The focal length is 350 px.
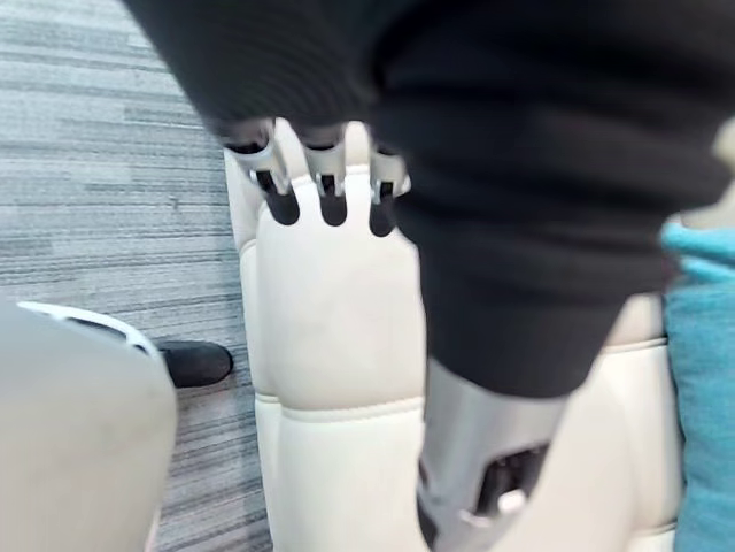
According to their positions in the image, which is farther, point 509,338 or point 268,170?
point 268,170

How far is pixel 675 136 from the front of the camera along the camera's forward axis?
0.149 ft

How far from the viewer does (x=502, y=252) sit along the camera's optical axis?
0.160 ft

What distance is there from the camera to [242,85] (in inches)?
2.66

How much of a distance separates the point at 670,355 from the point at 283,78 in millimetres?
472

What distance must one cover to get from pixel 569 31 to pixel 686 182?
27mm

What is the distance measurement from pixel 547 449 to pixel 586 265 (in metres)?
0.03

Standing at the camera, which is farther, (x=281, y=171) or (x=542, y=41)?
(x=281, y=171)

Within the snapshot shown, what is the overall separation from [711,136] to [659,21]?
18 mm

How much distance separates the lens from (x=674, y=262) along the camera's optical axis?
5.5 cm

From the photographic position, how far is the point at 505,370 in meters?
0.05

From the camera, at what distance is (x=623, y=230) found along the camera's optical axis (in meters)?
0.05

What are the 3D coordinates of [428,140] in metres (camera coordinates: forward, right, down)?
(0.050, 0.008, -0.021)

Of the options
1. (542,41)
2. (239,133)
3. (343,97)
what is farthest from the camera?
(239,133)

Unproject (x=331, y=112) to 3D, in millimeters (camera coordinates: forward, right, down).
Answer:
(68, -9, -34)

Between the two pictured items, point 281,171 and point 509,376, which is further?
point 281,171

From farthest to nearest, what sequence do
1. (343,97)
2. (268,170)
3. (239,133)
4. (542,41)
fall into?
(268,170) > (239,133) > (343,97) > (542,41)

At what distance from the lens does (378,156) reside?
0.13 m

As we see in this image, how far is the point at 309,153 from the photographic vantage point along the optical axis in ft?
0.46

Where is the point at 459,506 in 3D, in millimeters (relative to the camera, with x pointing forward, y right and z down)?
(65, 16, 41)

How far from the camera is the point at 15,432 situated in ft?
0.42
